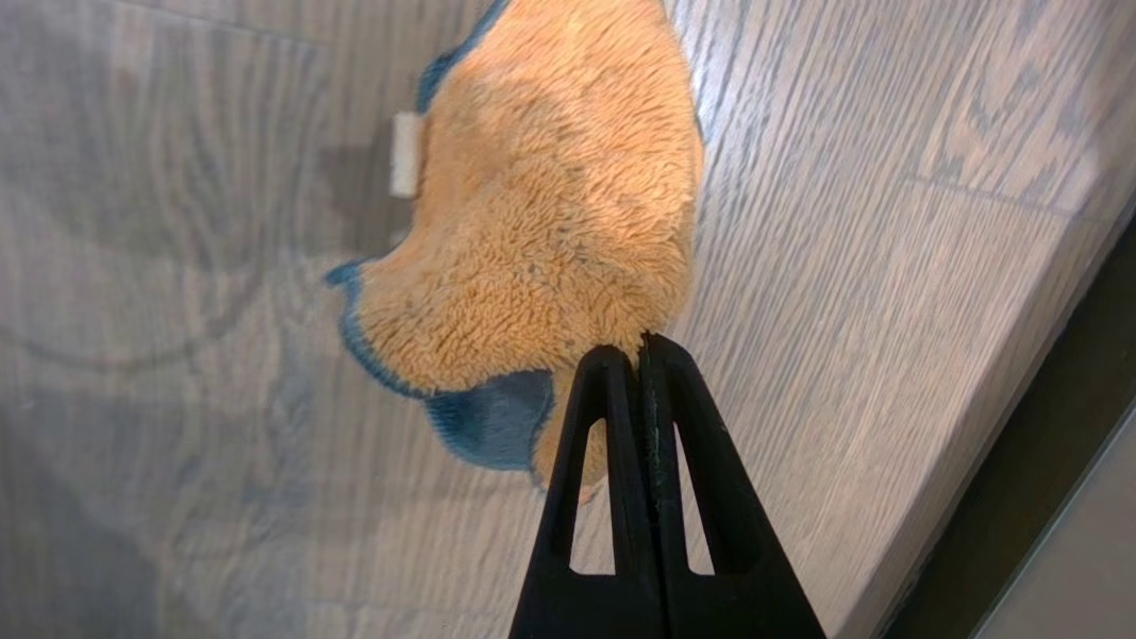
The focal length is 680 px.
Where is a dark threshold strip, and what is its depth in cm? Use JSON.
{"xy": [1076, 425], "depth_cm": 34.8}
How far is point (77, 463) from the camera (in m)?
0.336
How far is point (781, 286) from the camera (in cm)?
35.3
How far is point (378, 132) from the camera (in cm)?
28.8
